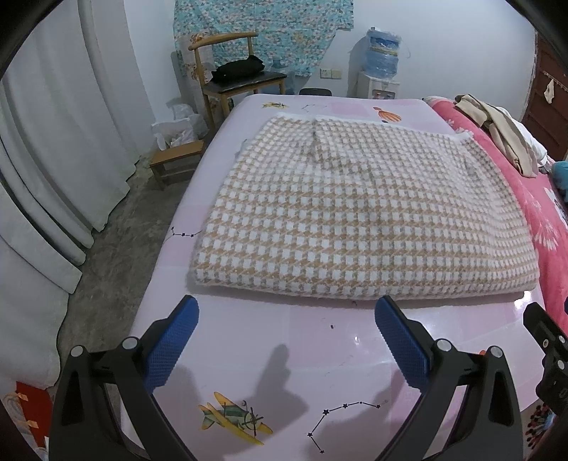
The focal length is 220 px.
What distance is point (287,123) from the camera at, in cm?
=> 36.1 centimetres
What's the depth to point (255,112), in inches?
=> 18.3 inches
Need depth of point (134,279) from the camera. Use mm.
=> 771 millimetres
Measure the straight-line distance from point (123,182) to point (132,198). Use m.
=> 0.148 metres
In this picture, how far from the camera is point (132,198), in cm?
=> 108.0 centimetres
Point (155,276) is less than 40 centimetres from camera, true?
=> Yes
